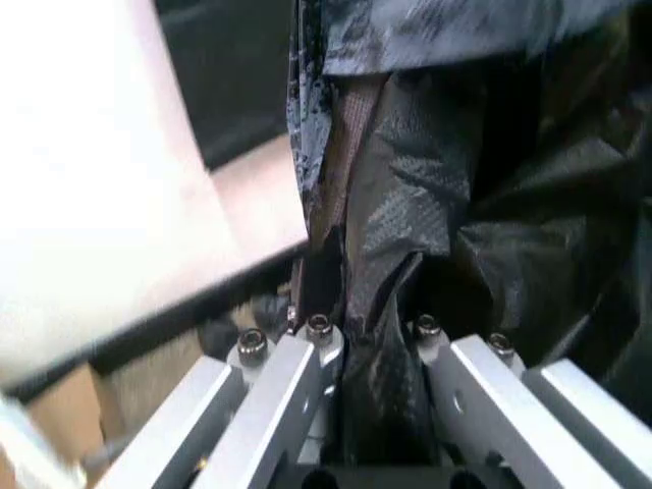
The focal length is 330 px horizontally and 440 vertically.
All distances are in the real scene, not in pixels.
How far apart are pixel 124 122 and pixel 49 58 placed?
2.47 inches

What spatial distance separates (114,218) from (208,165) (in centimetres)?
11.4

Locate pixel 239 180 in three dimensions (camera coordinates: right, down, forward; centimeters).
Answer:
(-10.1, -5.9, 39.6)

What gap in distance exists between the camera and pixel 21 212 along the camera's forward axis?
31.0 cm

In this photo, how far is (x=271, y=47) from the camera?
317mm

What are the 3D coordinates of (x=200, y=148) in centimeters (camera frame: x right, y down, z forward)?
(-12.3, -7.3, 32.8)

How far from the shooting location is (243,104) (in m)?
0.328

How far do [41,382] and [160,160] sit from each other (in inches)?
10.87

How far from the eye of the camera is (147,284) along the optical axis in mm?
405

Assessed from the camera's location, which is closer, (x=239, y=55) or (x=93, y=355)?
(x=239, y=55)

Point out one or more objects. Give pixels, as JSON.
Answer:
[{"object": "garbage bag", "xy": [383, 307]}]

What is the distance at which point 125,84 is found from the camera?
29.8 centimetres

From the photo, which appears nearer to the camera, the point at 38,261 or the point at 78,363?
the point at 38,261

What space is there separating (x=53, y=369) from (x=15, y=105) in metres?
0.258

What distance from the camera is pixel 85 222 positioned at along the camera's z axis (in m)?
0.339

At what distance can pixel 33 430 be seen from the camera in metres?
0.335

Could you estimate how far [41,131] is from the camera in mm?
288
